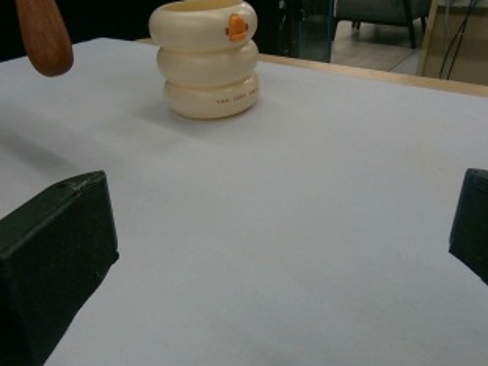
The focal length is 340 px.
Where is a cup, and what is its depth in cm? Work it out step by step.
Pixel: (207, 60)
Edges: (157, 59), (258, 59)
Size in pixels = 258 - 157 = 101 px
Physical size ~ 9.7 cm
Depth = focal length * physical size / size in pixels = 340 * 9.7 / 101 = 32.7 cm
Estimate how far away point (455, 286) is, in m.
0.172
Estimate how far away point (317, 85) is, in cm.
41.6
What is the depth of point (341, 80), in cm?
42.5
